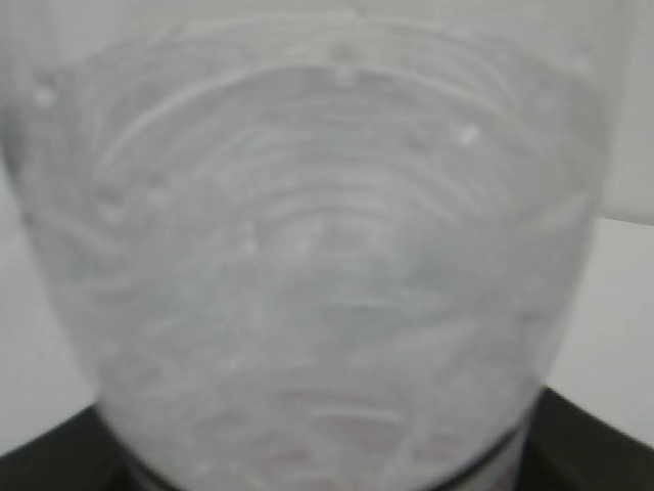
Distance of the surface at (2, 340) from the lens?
approx. 328 millimeters
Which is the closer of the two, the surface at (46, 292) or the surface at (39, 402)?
the surface at (39, 402)
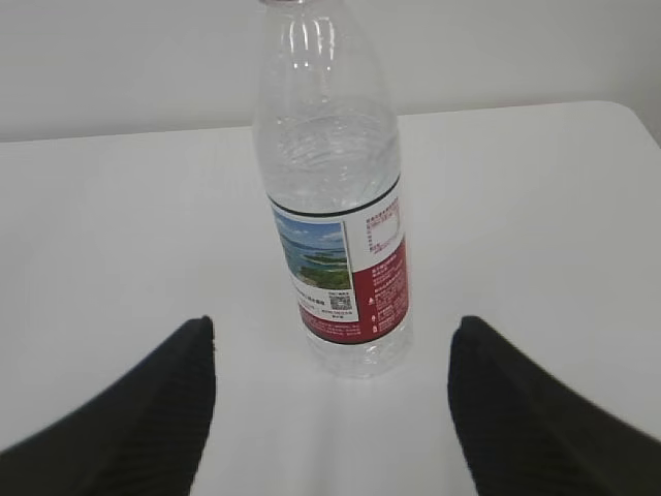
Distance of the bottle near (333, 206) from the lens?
approx. 211 millimeters
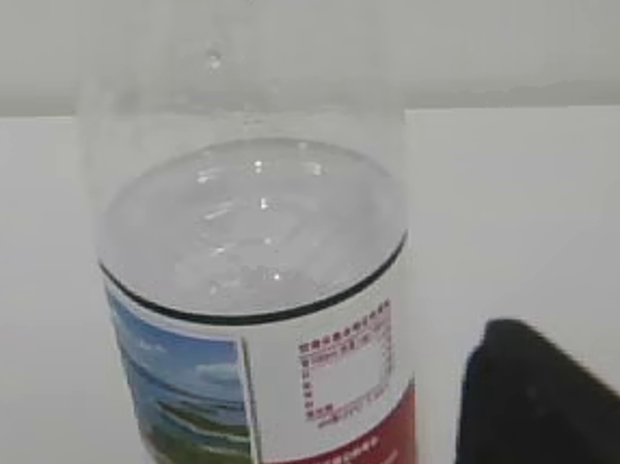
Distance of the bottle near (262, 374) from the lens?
approx. 193 millimeters
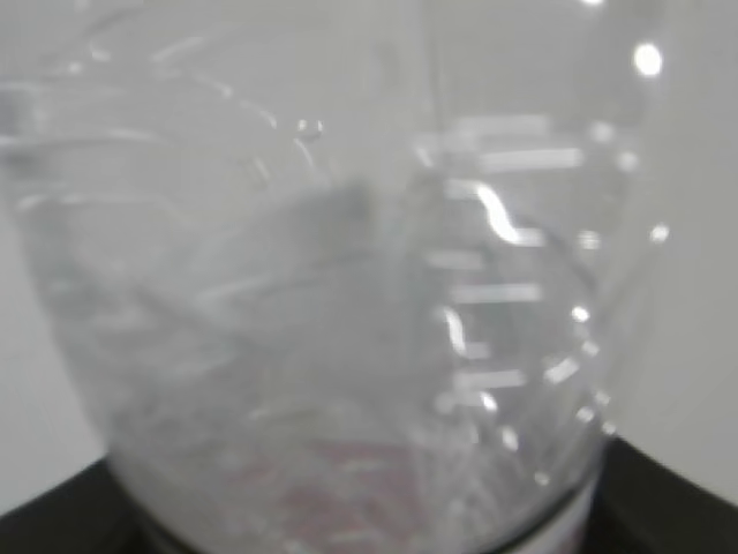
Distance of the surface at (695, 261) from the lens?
approx. 278 millimeters
